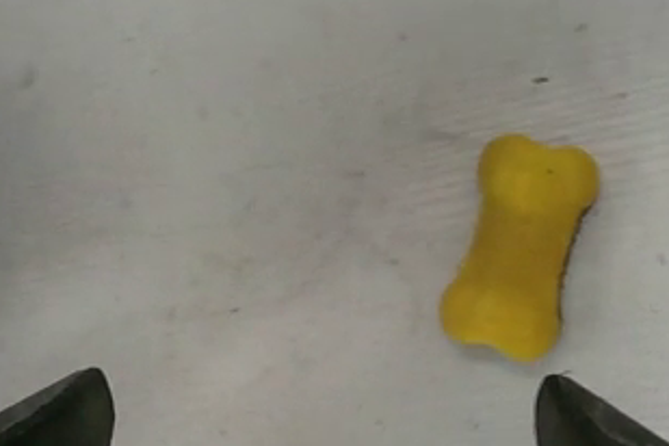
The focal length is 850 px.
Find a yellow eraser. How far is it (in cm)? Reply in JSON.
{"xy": [538, 187], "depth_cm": 27.9}
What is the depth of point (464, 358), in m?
0.307
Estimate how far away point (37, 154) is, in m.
0.349
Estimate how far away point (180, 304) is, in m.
0.335
